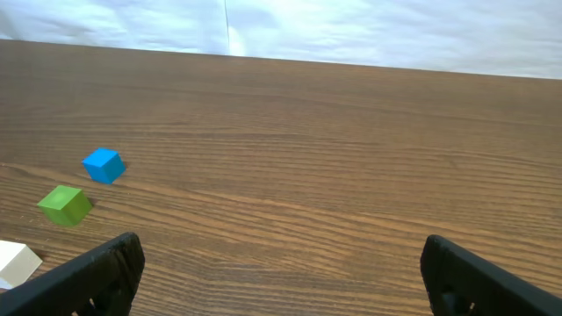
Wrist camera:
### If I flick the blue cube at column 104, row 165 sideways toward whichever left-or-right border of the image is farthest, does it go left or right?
right

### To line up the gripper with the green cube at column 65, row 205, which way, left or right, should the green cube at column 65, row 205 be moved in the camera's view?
right

